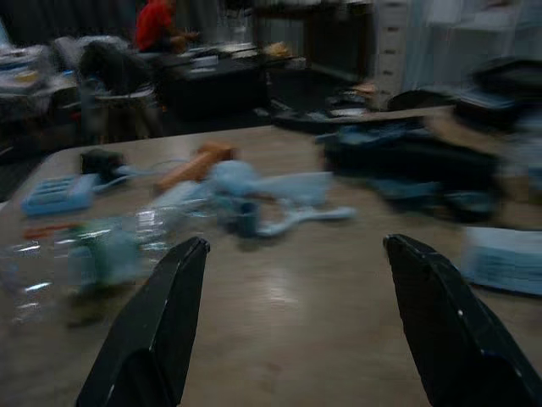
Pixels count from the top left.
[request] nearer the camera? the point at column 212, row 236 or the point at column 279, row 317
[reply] The point at column 279, row 317.
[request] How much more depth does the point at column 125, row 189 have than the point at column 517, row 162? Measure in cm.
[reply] 6.8 cm.
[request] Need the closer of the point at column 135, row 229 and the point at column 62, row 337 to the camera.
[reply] The point at column 62, row 337.
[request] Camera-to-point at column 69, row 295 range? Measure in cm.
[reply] 29.3 cm.
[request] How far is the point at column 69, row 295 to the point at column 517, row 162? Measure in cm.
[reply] 48.8 cm.
